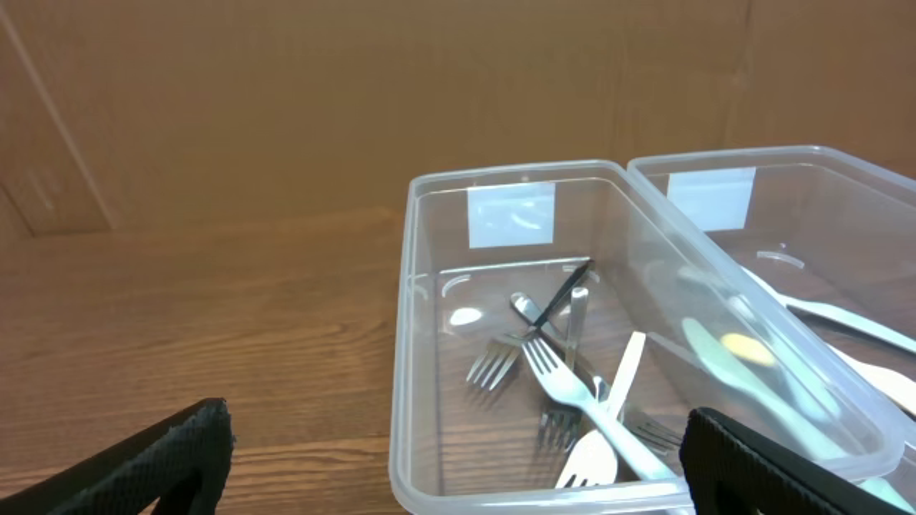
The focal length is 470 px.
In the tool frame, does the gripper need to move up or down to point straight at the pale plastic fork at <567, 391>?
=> down
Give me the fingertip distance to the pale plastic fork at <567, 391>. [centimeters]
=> roughly 21.8 cm
